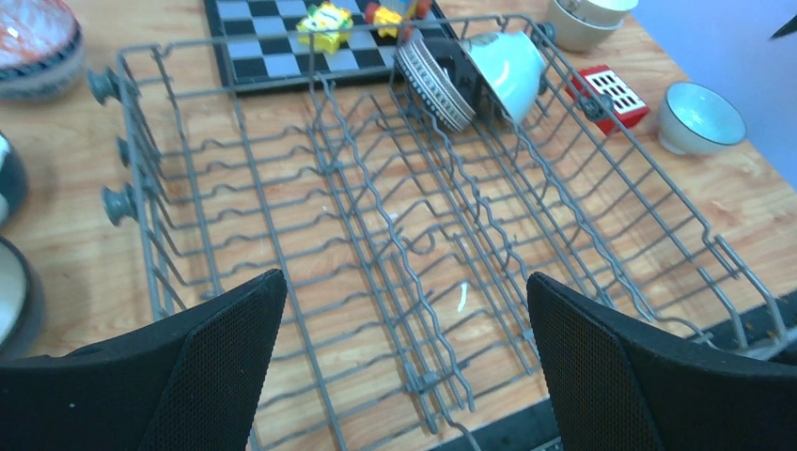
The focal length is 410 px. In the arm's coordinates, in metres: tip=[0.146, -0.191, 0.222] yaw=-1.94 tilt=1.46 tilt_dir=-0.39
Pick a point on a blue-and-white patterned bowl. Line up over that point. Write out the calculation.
Blue-and-white patterned bowl: pixel (42, 49)
Where the gripper would land: (351, 394)
Error right in the image ≈ -0.304 m
Error up in the image ≈ 0.257 m
Image right, in the arm's axes = (cos(yaw), sin(yaw)) = (cos(-1.94), sin(-1.94)) = (-0.361, -0.933)
Image up, in the arm's axes = (-sin(yaw), cos(yaw)) = (0.933, -0.361)
Move = error right · image right + error up · image up = -0.304 · (-0.361, -0.933) + 0.257 · (0.933, -0.361) = (0.350, 0.191) m
Goal = tip + move = (0.146, -0.191) + (0.350, 0.191) = (0.496, 0.000) m
Distance to move = √(0.350² + 0.191²) = 0.399 m
Lined up to begin with (within 0.02 m)? 0.399 ≥ 0.02, so no
